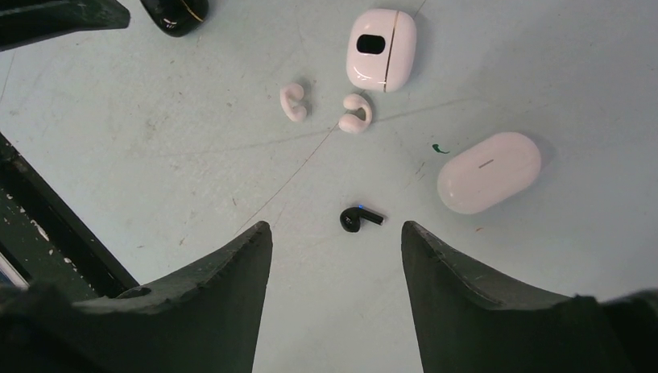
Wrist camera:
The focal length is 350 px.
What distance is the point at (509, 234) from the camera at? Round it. ~24 centimetres.
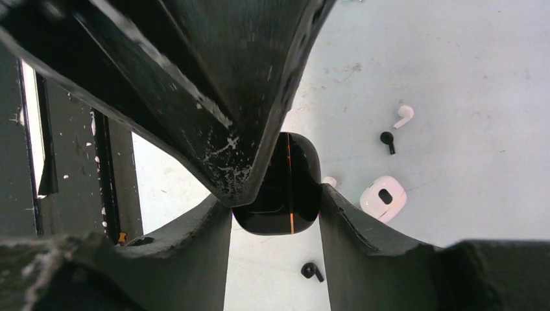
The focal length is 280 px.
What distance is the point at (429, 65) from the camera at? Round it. ~36 centimetres.
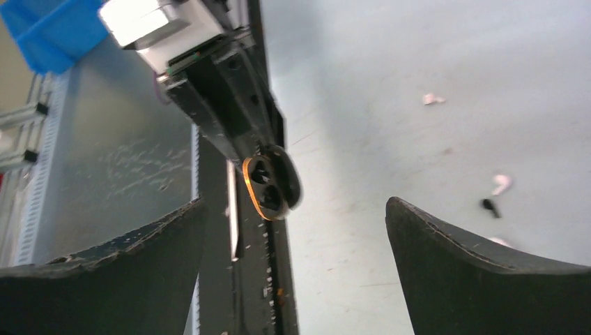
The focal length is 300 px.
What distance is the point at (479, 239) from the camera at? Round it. ~9 centimetres.
